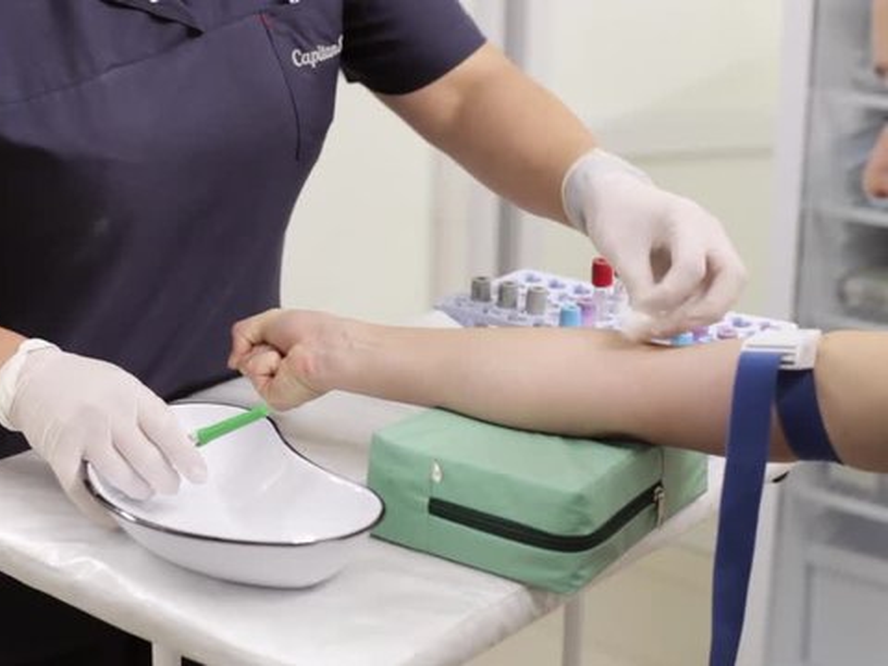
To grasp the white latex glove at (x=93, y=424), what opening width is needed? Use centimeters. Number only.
8.8
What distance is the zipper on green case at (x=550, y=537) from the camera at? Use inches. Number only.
65.4
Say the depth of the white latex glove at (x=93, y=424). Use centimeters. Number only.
171.5
